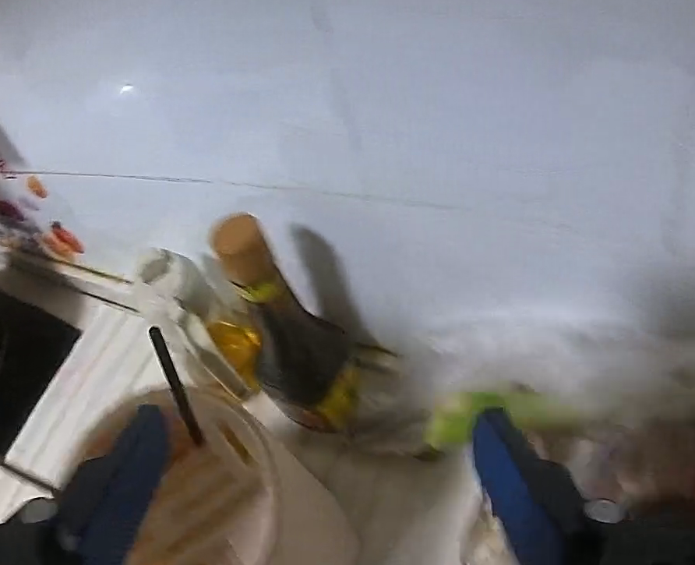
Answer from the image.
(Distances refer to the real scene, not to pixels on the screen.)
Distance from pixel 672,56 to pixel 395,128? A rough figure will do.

That's roughly 14 cm.

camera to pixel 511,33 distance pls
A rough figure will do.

Around 16 cm.

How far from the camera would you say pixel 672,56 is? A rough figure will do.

Approximately 14 cm.

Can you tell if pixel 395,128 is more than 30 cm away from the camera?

no

